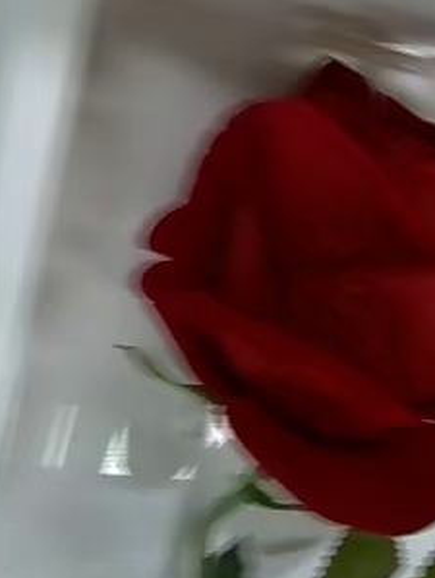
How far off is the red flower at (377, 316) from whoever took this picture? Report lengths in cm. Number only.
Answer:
12.9
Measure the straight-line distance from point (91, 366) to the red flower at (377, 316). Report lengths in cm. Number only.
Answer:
8.6
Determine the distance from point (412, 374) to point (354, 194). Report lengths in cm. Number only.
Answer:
3.3
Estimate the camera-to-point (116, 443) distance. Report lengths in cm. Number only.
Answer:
20.0
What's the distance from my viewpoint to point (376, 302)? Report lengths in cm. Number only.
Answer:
12.8
